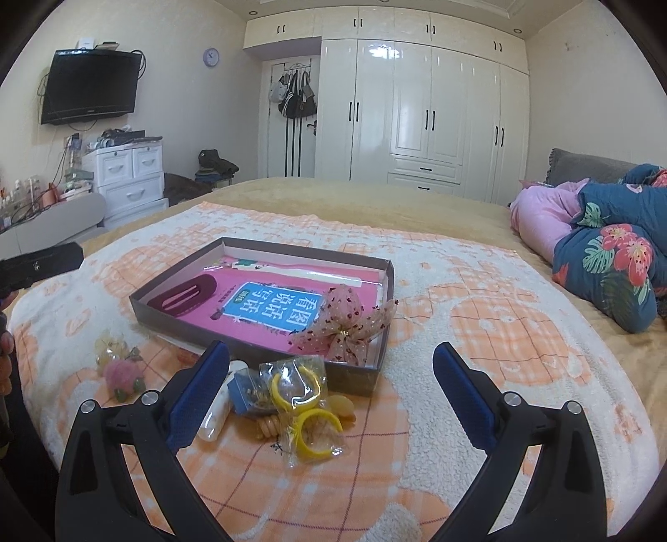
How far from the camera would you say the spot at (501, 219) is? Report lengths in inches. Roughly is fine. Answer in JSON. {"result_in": 42}
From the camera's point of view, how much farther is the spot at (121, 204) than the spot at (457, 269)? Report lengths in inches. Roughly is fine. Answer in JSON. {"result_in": 26}
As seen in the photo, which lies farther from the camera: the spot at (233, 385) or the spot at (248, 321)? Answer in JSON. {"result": "spot at (248, 321)"}
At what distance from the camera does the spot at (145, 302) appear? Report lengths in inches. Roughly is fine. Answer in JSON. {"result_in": 11}
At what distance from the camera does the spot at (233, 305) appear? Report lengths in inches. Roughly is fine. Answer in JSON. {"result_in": 12}
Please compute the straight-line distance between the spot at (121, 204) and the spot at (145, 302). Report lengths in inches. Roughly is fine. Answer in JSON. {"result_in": 55}
